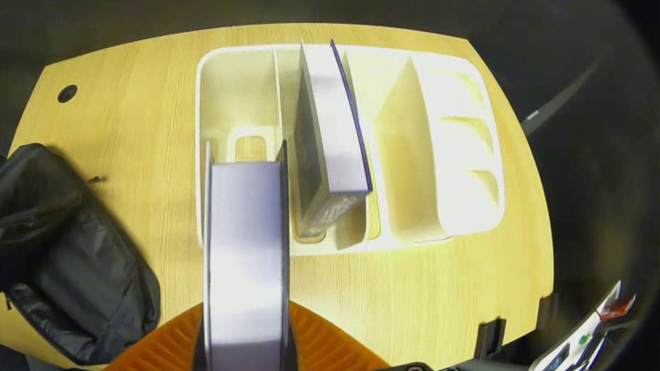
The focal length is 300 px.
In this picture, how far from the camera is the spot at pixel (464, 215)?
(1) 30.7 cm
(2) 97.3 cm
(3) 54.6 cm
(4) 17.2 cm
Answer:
1
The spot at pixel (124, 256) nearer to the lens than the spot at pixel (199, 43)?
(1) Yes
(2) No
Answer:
1
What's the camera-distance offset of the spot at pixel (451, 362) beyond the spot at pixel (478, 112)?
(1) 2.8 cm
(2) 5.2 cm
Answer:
2
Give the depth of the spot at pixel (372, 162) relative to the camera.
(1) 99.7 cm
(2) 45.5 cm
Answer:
2
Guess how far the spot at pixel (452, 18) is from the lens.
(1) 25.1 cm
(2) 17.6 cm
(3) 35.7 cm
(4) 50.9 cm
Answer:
4
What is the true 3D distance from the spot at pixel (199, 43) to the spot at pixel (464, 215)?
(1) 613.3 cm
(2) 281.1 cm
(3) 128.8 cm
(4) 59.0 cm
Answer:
4
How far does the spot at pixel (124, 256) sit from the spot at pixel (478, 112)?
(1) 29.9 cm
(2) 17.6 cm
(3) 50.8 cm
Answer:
3
